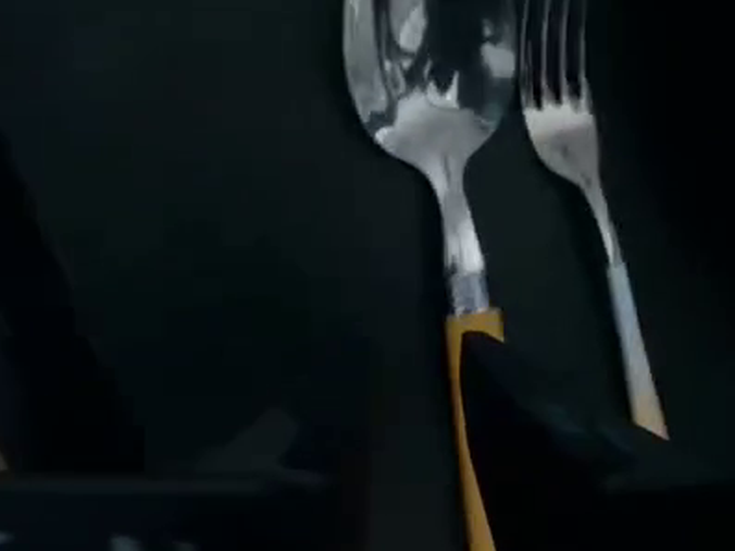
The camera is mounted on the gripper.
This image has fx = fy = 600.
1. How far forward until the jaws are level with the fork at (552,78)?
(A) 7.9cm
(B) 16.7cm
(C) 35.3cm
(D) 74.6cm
(A) 7.9cm
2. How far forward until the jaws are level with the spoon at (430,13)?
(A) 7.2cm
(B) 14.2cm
(A) 7.2cm
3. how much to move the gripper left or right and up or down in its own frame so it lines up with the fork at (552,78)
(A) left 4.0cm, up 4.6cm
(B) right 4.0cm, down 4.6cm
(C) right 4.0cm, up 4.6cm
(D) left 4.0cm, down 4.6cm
(C) right 4.0cm, up 4.6cm
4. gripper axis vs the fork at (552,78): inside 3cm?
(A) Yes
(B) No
(B) No
